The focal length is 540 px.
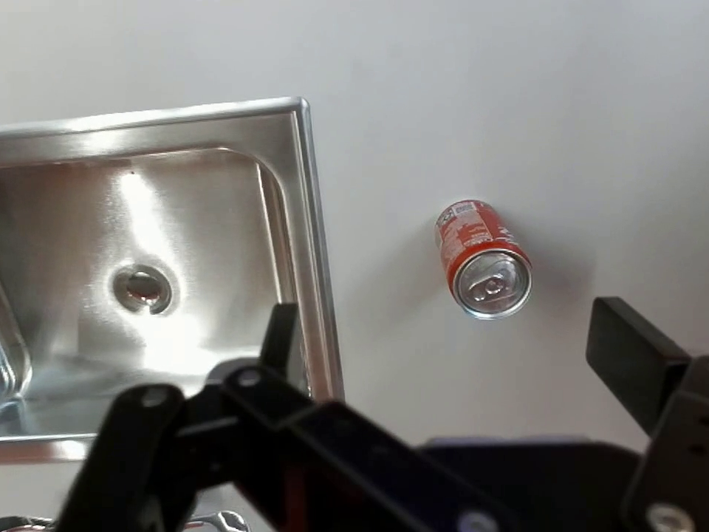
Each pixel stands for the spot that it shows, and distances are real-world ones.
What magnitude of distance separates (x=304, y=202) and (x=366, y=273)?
0.280 ft

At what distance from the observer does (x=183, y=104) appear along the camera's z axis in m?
0.433

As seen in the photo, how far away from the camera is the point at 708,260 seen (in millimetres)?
463

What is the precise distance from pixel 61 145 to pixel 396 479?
0.457 meters

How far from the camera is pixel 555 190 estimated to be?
17.49 inches

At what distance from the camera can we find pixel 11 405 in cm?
64.3

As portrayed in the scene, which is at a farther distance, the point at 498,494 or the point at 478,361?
the point at 478,361

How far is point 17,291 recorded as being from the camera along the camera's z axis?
2.023 feet

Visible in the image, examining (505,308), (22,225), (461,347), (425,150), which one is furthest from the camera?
(22,225)

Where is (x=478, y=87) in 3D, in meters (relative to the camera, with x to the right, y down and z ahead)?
(0.095, -0.136, 0.416)

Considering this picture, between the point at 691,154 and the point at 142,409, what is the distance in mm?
458

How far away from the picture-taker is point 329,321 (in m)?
0.508

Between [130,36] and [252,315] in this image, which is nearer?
[130,36]

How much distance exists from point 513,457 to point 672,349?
0.189 feet

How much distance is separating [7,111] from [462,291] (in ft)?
1.293

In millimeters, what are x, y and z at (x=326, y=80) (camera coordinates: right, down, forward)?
(-22, -143, 420)

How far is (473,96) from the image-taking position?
0.418 metres

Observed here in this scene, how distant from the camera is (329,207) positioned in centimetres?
46.2

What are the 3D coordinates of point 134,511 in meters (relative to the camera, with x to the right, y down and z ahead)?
(-0.033, 0.037, 0.081)

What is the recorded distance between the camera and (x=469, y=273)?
1.207 ft

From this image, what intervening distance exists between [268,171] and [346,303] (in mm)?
140

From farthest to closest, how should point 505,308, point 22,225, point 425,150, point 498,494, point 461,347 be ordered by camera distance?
point 22,225 → point 461,347 → point 425,150 → point 505,308 → point 498,494
